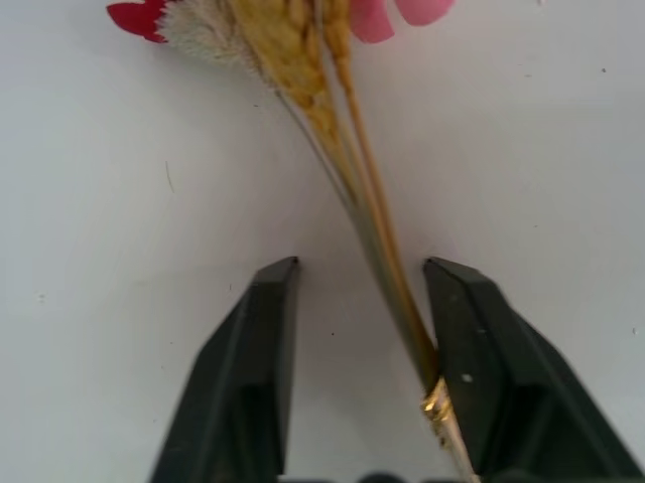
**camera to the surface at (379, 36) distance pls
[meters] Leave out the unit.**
0.098

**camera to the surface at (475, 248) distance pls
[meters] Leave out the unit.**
0.103

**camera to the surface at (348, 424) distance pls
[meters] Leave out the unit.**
0.090

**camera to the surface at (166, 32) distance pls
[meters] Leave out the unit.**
0.094

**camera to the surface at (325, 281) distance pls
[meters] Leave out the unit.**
0.103

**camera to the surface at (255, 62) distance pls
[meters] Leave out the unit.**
0.100

